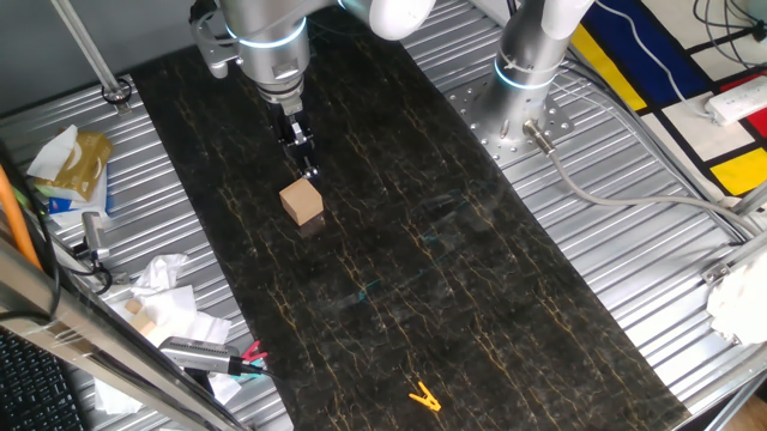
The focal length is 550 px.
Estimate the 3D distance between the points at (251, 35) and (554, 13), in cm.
50.9
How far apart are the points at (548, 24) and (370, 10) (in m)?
0.436
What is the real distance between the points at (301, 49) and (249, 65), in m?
0.070
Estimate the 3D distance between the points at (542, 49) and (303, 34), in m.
0.476
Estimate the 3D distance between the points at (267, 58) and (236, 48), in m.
0.045
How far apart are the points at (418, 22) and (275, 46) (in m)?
0.180
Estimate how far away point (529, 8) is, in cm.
94.0
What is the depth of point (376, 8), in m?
0.616
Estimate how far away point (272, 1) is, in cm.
62.7
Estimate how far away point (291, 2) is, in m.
0.646
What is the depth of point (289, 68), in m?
0.727
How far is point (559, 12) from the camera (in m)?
0.898
